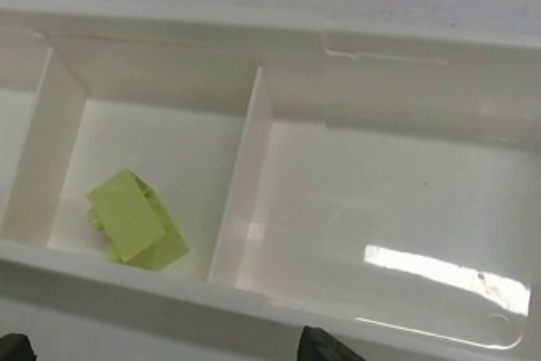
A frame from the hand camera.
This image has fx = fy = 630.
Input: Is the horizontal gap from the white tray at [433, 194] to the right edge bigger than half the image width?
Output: no
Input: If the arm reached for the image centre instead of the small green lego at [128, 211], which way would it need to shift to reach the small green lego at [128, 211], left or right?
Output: left
